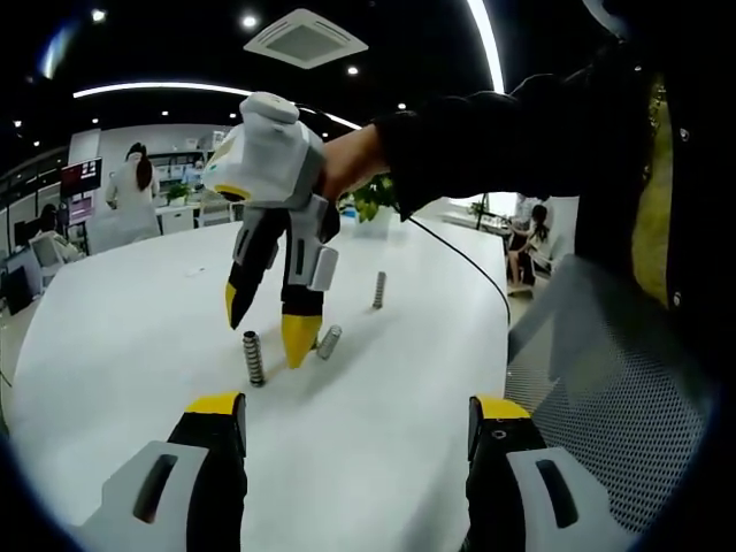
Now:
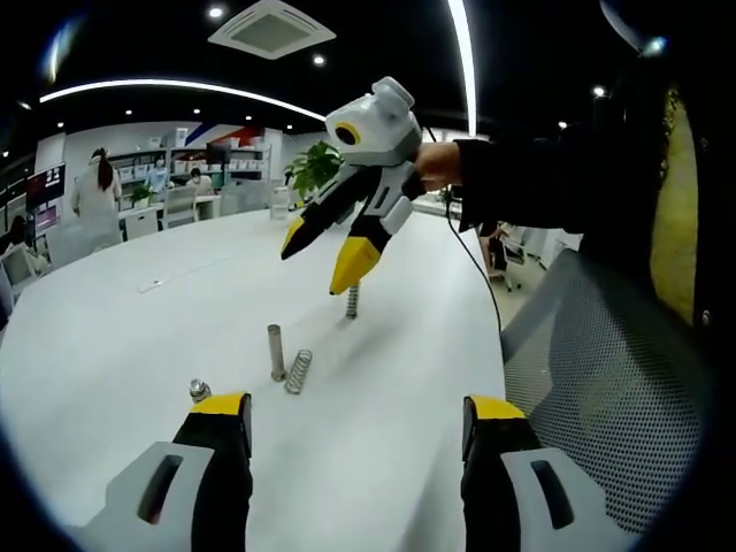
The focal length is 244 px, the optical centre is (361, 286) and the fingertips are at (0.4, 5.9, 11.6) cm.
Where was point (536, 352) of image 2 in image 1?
[538, 348]
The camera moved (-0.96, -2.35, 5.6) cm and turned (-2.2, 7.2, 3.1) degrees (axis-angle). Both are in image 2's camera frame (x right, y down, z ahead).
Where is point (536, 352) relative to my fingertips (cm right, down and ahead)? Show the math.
Match in image 1: (538, 348)
Lens distortion: large, but it mostly cancels out here
Corrected for the turn = (538, 348) rotated by (2.2, -7.2, -3.1) degrees = (496, 326)
Shift in x = 496 - 536 = -40 px
Pixels from centre = 496 - 361 = 135 px
Depth = (focal length · move right - pixels from centre · move ahead) / shift = (244 · (-0.96) - 135 · 5.6) / (-40) = (-234.24 - 756) / (-40) = -990.24 / (-40) = 24.8 cm
Right of the camera ≈ 22.8 cm
Down from the camera ≈ 8.6 cm
Offset = (right, down, depth) - fingertips = (22.8, 8.6, 24.8) - (0.4, 5.9, 11.6) = (22.4, 2.7, 13.2) cm
Between the fingers? no
